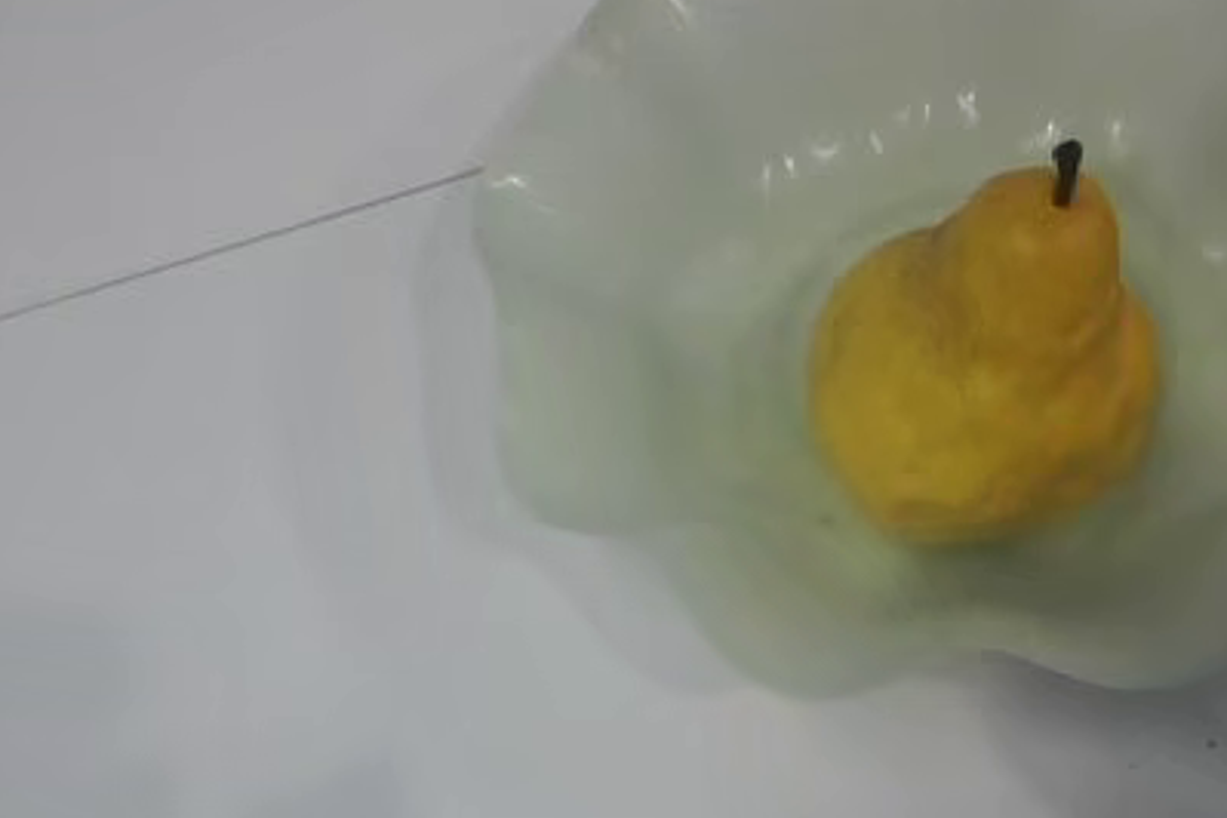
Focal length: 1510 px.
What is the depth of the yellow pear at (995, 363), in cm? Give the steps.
Physical span ~ 7.0 cm
Opposite edges: (825, 449), (1133, 295)
Span in the image = sqrt((1133 - 825)**2 + (449 - 295)**2) = 344 px
Depth = focal length * physical span / span in the image = 1510 * 7.0 / 344 = 30.7 cm
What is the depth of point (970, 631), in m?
0.29
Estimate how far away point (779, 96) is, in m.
0.39
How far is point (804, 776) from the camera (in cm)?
34.4
